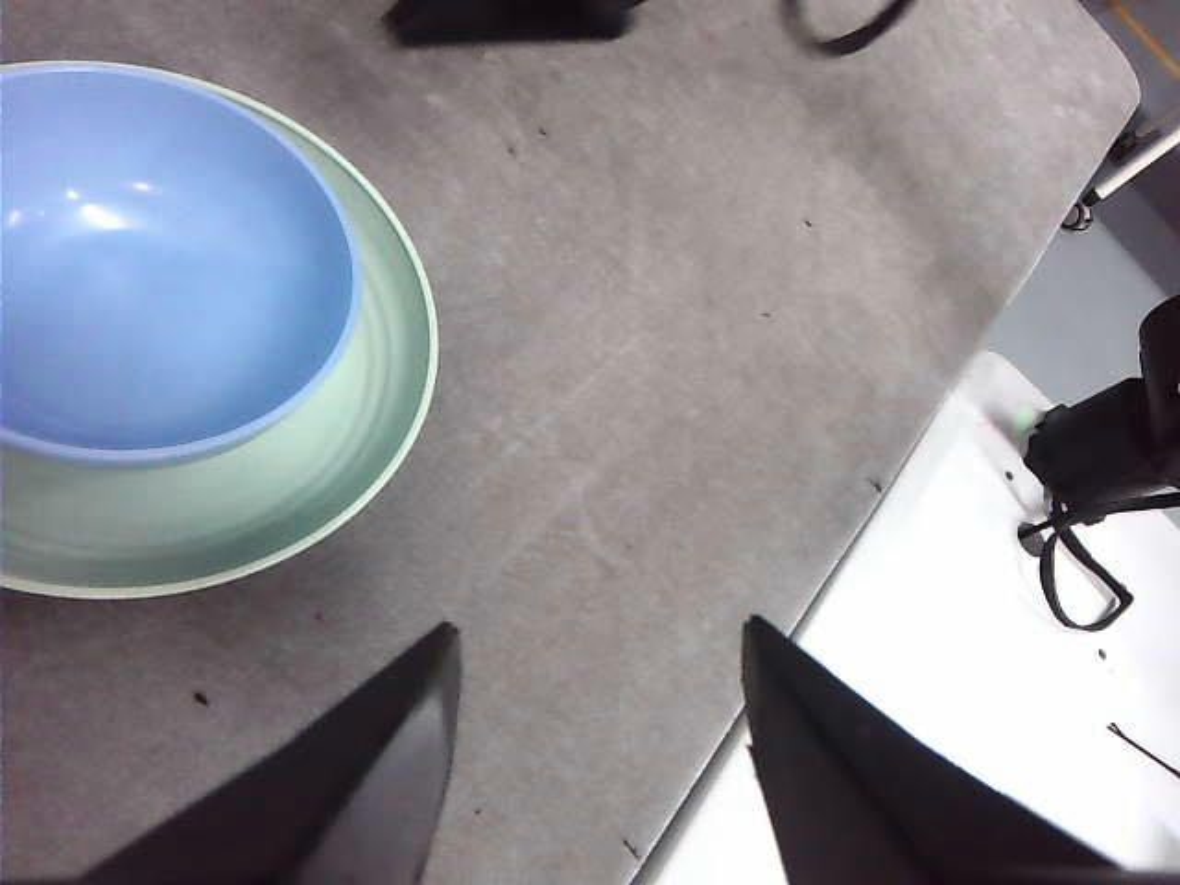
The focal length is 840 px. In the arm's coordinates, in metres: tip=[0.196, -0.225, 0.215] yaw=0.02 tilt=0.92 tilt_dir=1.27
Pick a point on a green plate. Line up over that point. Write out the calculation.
Green plate: pixel (100, 533)
Going straight down, the gripper lands at: (390, 792)
Error right in the image ≈ -0.100 m
Error up in the image ≈ 0.066 m
Image right, in the arm's axes = (cos(yaw), sin(yaw)) = (cos(0.02), sin(0.02)) = (1.000, 0.020)
Image up, in the arm's axes = (-sin(yaw), cos(yaw)) = (-0.020, 1.000)
Move = error right · image right + error up · image up = -0.100 · (1.000, 0.020) + 0.066 · (-0.020, 1.000) = (-0.101, 0.064) m
Goal = tip + move = (0.196, -0.225) + (-0.101, 0.064) = (0.095, -0.161) m
Length of the move = √((-0.101)² + 0.064²) = 0.120 m
Already lined up (within 0.02 m)? 0.120 ≥ 0.02, so no
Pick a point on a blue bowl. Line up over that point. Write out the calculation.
Blue bowl: pixel (181, 271)
Going straight down, the gripper lands at: (390, 792)
Error right in the image ≈ -0.097 m
Error up in the image ≈ 0.160 m
Image right, in the arm's axes = (cos(yaw), sin(yaw)) = (cos(0.02), sin(0.02)) = (1.000, 0.020)
Image up, in the arm's axes = (-sin(yaw), cos(yaw)) = (-0.020, 1.000)
Move = error right · image right + error up · image up = -0.097 · (1.000, 0.020) + 0.160 · (-0.020, 1.000) = (-0.100, 0.158) m
Goal = tip + move = (0.196, -0.225) + (-0.100, 0.158) = (0.096, -0.067) m
Length of the move = √((-0.100)² + 0.158²) = 0.187 m
Already lined up (within 0.02 m)? 0.187 ≥ 0.02, so no
